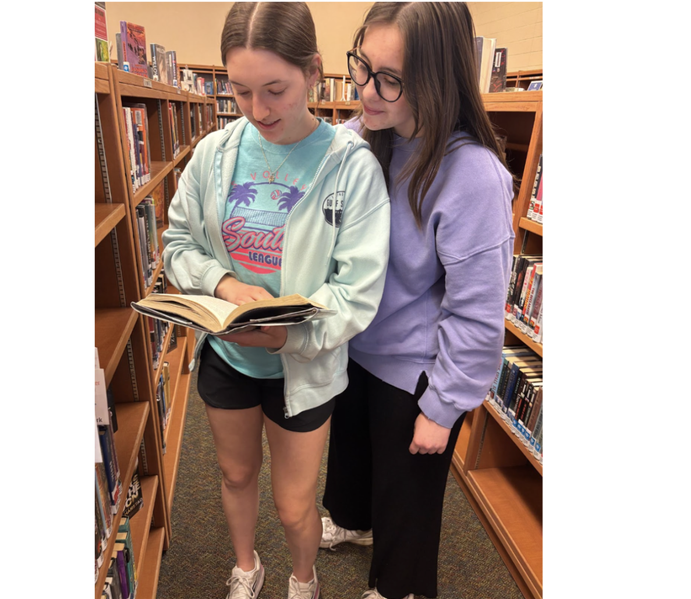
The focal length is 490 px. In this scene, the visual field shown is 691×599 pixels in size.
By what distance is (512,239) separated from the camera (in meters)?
1.12

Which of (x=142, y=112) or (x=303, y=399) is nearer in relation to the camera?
(x=303, y=399)

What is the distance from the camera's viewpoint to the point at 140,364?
150 centimetres

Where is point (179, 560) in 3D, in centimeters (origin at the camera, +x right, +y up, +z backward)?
(-60, -94, -177)

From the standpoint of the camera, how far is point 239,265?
1154mm

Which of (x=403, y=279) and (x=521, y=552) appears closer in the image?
(x=403, y=279)

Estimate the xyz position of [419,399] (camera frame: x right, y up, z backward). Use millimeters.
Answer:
(188, -253, -1247)

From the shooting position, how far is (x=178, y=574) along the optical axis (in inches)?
67.3

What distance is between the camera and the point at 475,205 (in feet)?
3.45

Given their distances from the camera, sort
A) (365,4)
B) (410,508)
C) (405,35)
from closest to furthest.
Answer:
(405,35)
(410,508)
(365,4)

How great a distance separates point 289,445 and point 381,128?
31.6 inches

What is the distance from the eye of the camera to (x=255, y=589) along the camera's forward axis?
1.58 m

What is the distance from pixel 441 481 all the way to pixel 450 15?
1.14 metres

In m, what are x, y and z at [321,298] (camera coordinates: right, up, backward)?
(-0.05, 0.00, -1.06)

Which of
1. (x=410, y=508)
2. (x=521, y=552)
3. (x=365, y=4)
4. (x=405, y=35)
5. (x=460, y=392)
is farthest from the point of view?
(x=365, y=4)

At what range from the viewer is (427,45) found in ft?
3.21

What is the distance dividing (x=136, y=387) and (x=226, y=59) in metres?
1.01

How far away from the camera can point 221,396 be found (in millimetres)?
1254

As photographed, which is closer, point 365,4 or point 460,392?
point 460,392

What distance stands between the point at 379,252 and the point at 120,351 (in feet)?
2.15

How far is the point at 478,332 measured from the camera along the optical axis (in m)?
1.11

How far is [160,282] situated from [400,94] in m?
1.94

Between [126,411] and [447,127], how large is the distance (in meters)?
1.20
